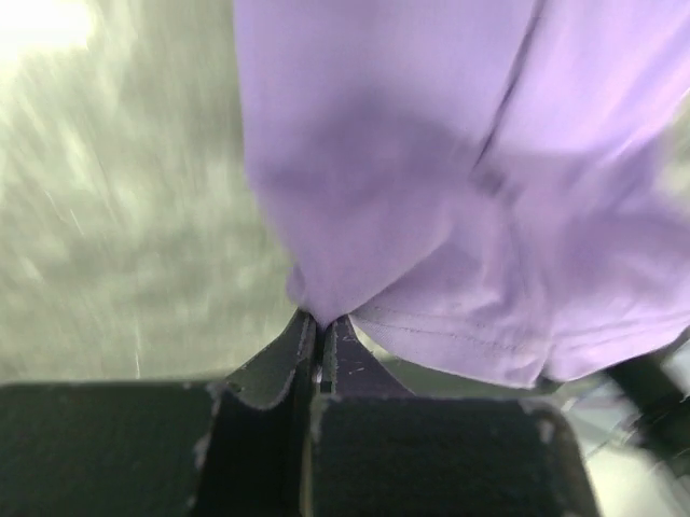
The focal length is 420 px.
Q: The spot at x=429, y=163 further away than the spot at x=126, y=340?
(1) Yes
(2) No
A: 2
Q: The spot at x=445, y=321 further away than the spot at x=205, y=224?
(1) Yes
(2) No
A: 2
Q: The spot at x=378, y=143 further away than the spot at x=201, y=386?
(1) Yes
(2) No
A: 1
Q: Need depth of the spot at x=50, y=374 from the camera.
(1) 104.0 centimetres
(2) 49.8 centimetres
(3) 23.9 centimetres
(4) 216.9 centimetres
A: 3
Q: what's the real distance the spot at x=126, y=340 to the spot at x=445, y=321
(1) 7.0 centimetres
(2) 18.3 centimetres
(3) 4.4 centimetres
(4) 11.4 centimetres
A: 2
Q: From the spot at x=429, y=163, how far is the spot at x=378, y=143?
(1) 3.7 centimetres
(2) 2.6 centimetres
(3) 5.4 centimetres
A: 2
